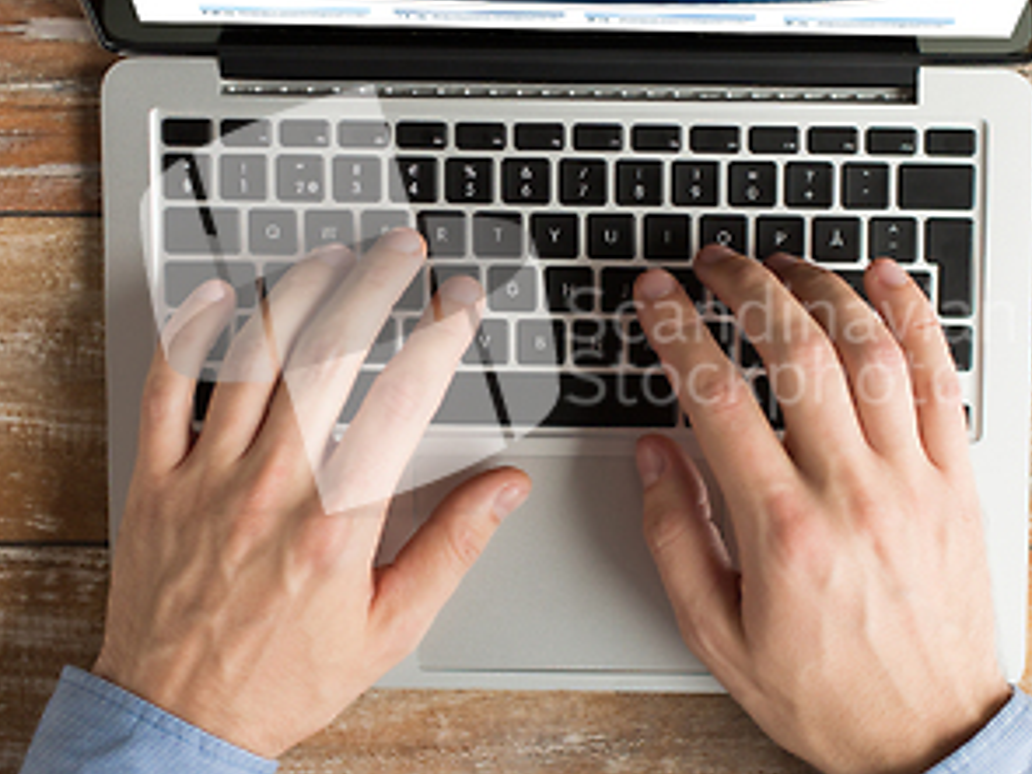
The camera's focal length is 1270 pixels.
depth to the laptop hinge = 0.426 metres
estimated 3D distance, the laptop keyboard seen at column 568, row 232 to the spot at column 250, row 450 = 0.128 metres
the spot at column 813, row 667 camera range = 0.417 metres
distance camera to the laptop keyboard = 0.430 metres
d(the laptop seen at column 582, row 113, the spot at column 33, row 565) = 0.256 metres
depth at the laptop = 0.433 metres
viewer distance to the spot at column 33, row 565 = 0.461 metres
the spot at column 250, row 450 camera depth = 0.420 metres
